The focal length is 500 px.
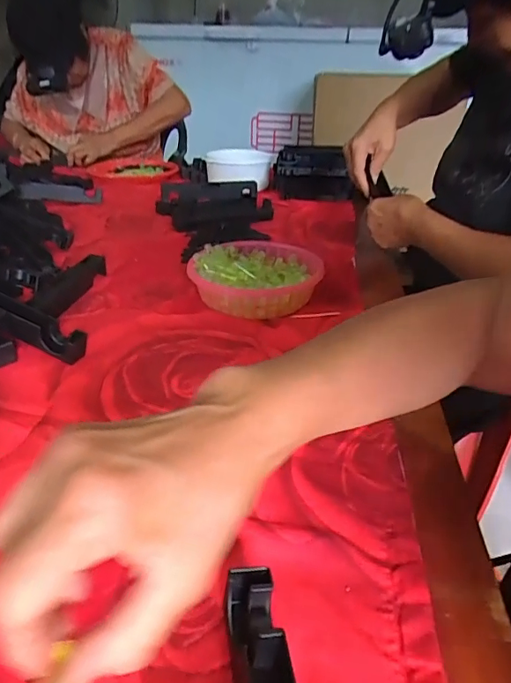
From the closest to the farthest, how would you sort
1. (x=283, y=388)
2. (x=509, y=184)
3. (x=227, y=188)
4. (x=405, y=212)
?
(x=283, y=388) < (x=509, y=184) < (x=405, y=212) < (x=227, y=188)

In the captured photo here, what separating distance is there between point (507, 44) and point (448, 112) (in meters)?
0.386

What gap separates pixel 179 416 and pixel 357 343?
0.374 feet

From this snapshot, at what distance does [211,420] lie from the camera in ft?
0.734

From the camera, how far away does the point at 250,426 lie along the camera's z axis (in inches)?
8.97

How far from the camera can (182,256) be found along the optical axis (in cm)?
77.2

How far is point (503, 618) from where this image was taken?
0.952 ft

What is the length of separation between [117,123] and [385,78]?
4.953ft

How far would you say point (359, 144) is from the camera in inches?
31.99

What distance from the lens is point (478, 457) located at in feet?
2.412

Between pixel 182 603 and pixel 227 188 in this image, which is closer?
pixel 182 603

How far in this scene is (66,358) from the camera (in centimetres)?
51.4

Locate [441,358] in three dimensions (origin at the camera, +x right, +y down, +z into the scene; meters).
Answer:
(0.114, 0.011, 0.305)

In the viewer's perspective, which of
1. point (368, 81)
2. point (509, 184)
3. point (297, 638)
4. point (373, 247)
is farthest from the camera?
point (368, 81)

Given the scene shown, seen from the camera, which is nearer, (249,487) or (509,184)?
(249,487)

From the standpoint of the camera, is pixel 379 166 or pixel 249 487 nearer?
pixel 249 487

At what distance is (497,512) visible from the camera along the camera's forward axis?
97.3 cm

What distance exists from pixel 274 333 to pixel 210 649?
0.346 metres

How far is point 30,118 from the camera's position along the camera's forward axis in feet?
4.438

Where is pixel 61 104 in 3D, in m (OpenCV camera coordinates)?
(-0.509, -0.619, 1.303)

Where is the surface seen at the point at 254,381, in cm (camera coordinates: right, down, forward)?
(-0.1, 2.0, 24.8)

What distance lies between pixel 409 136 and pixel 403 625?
860 mm

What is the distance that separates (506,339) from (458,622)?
0.167 meters
